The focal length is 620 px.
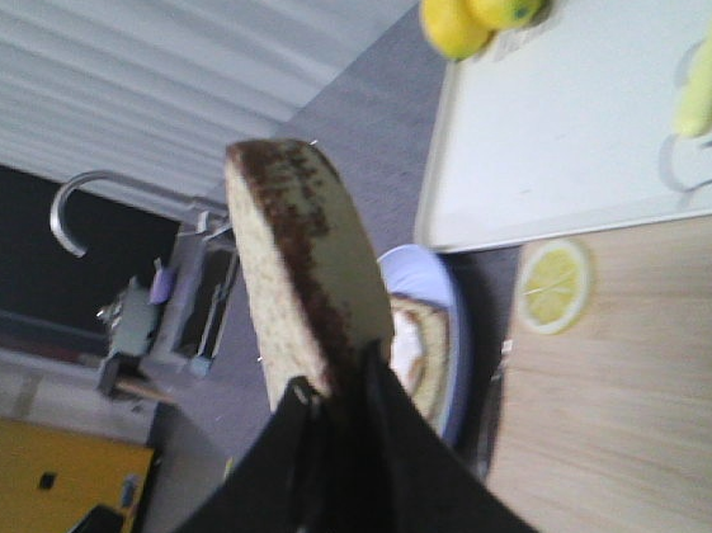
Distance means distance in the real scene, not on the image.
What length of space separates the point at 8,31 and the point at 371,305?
1237mm

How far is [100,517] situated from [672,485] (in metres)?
0.432

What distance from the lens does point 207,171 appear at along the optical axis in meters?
1.707

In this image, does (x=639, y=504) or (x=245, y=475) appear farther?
(x=639, y=504)

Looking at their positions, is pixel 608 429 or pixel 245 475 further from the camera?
pixel 608 429

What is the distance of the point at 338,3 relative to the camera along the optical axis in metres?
0.805

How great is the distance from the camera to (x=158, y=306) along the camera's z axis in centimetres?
205.0

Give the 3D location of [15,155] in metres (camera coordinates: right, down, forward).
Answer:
(-1.119, -0.365, 2.022)

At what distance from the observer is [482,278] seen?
475 mm

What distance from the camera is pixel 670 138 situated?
35.1cm

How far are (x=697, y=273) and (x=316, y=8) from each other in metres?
0.664

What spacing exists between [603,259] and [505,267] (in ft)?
0.351

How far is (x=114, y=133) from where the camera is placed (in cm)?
155.1

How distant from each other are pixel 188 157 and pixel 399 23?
95.5 centimetres

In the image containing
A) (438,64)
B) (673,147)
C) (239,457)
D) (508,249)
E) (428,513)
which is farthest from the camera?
(239,457)

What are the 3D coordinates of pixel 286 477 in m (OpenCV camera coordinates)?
(-0.009, 0.026, 0.079)

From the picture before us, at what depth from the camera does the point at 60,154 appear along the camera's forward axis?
6.132 ft

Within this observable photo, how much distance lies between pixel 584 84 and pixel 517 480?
0.263 m

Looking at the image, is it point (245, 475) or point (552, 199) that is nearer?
point (245, 475)

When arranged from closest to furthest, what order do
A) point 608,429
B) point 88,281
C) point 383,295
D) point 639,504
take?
point 383,295 < point 639,504 < point 608,429 < point 88,281

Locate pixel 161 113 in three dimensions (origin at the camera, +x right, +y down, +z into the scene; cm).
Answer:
(-42.2, -33.2, 133.8)

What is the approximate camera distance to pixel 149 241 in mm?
2260

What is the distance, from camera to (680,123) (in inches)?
13.45
